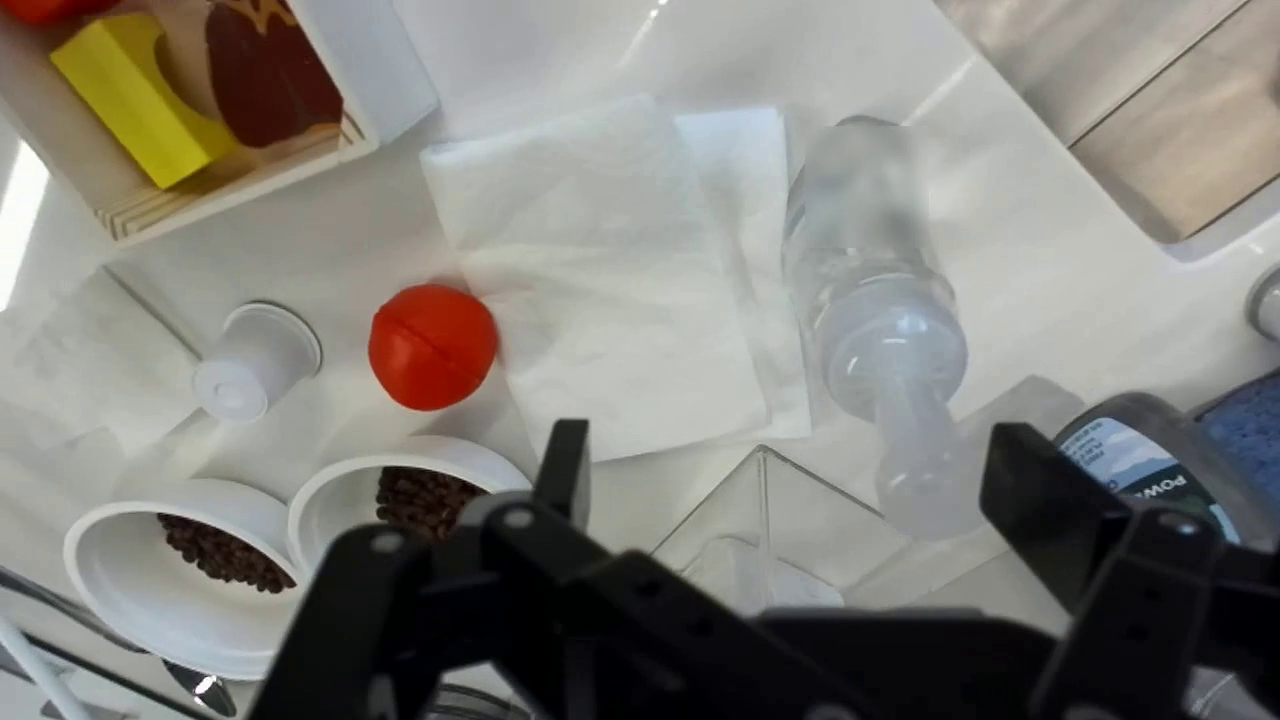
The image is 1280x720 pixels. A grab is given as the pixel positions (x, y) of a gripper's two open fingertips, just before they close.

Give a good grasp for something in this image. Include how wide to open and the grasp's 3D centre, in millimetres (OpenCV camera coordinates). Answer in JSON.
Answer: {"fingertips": [[209, 315], [310, 395]], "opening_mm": 62, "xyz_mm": [-198, -4, 378]}

